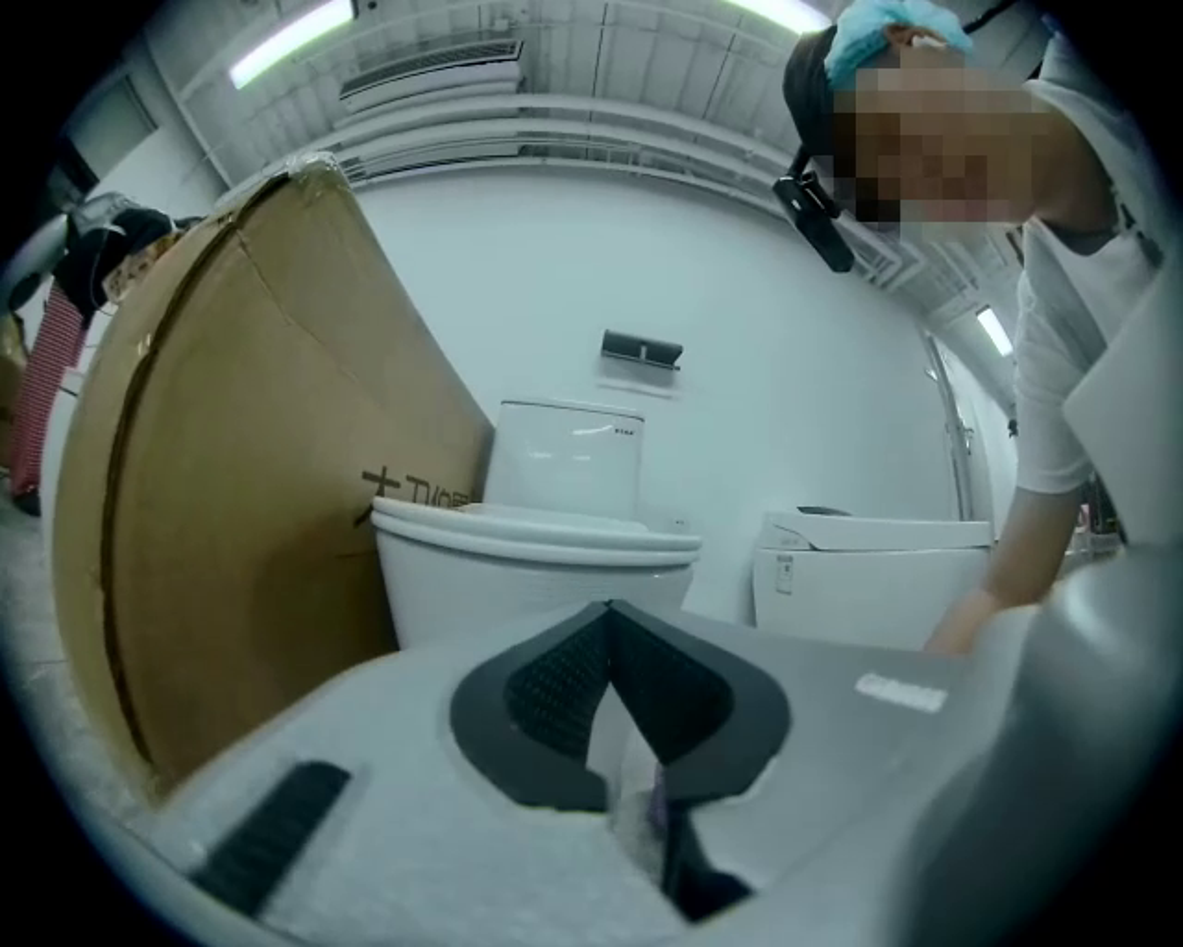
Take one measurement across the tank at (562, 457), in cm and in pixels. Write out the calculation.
Real size ≈ 35.5 cm
Edges: (493, 449), (639, 466)
Size in the image = √((639 - 493)² + (466 - 449)²) = 147 px
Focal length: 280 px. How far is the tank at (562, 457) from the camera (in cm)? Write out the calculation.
Distance from the camera = focal length · real size / size in the image = 280 · 35.5 / 147 = 67.6 cm
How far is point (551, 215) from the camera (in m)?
1.193
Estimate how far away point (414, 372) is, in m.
0.332
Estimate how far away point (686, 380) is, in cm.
104.1
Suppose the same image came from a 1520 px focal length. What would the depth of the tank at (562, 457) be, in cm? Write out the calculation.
Distance from the camera = focal length · real size / size in the image = 1520 · 35.5 / 147 = 367.1 cm
